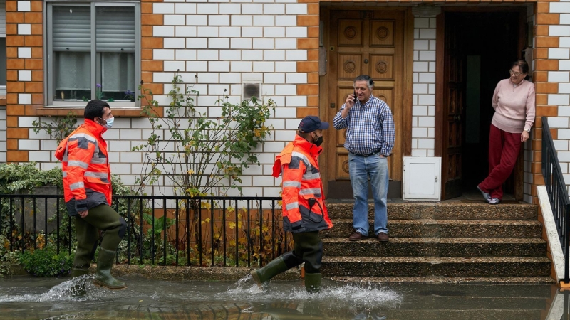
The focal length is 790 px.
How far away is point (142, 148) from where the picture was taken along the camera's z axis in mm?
10273

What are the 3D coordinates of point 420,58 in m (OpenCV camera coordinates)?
(1.86, -1.40, 10.90)

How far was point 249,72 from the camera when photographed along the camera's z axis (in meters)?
10.2

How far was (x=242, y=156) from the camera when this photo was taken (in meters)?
10.0

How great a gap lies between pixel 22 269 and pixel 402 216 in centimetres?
469

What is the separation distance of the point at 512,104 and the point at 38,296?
6182mm

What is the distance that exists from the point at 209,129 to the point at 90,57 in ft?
6.35

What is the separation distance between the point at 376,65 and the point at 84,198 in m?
4.82

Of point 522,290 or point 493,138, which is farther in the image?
point 493,138

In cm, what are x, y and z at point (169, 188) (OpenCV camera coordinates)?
(-150, 37, 1027)

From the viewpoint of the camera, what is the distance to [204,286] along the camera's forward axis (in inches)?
350

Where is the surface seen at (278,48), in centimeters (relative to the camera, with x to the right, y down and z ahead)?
(-8, -143, 1016)

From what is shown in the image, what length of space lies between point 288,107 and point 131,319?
153 inches

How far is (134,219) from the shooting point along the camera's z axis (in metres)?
9.81

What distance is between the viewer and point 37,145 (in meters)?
10.3

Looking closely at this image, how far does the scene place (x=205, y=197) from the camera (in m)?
9.38

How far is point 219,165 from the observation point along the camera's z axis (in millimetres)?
10031

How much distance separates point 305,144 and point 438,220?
2.80 metres

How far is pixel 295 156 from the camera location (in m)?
7.90

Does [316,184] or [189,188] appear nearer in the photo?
[316,184]

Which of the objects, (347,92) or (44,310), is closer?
(44,310)
